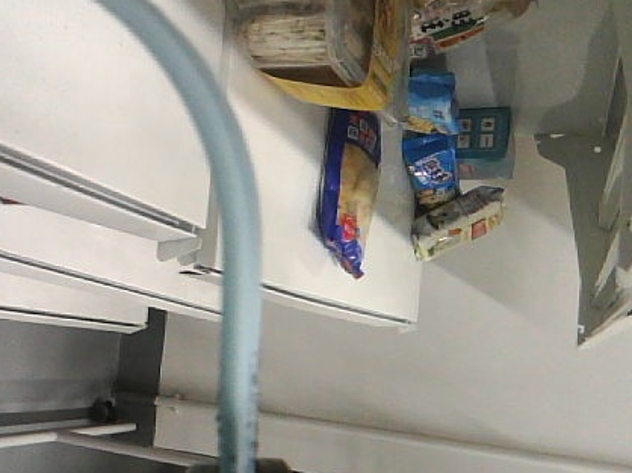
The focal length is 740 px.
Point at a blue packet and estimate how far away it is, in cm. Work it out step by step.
Position in the image: (430, 154)
Edge pixels: (408, 172), (455, 169)
Apparent size = sqrt((455 - 408)**2 + (172 - 169)**2) = 47 px
Real size ~ 7.4 cm
Distance from the camera = focal length * real size / apparent size = 740 * 7.4 / 47 = 116.5 cm
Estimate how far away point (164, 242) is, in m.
0.53
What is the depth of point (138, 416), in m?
1.77
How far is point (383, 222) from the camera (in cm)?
102.9
